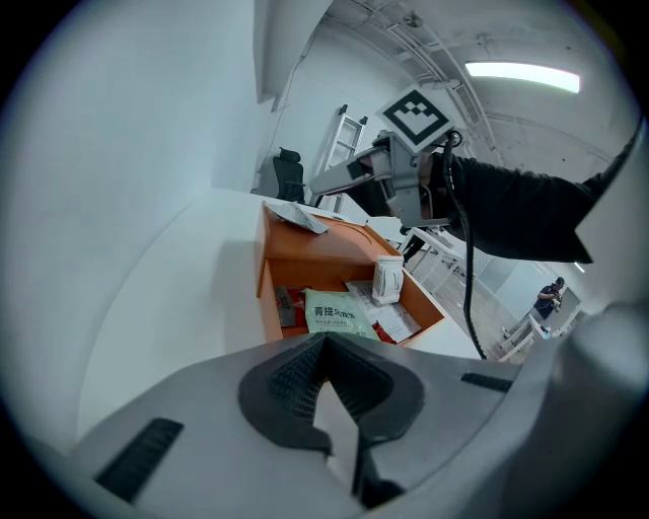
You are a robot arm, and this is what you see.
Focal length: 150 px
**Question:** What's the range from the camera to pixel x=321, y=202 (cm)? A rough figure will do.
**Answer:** 247 centimetres

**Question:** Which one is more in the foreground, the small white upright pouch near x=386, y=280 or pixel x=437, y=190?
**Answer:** pixel x=437, y=190

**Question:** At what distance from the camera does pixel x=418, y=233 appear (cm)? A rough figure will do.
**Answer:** 179 centimetres

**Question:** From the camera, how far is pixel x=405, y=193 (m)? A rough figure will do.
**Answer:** 0.16 metres

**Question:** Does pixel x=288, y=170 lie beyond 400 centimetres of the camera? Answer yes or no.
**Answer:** no

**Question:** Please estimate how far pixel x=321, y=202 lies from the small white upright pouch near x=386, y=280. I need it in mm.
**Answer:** 2450 millimetres

